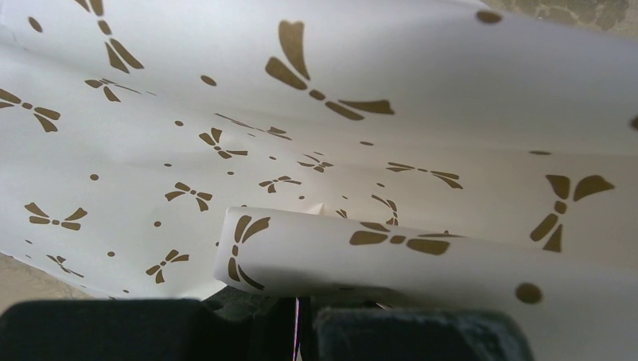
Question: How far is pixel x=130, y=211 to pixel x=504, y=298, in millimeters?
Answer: around 211mm

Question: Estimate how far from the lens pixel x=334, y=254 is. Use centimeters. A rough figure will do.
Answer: around 8cm

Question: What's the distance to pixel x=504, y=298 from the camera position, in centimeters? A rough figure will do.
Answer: around 7cm

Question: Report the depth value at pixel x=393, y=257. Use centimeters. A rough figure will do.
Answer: around 8cm

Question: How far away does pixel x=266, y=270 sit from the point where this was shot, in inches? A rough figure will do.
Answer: around 3in

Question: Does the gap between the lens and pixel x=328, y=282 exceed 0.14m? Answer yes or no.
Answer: no

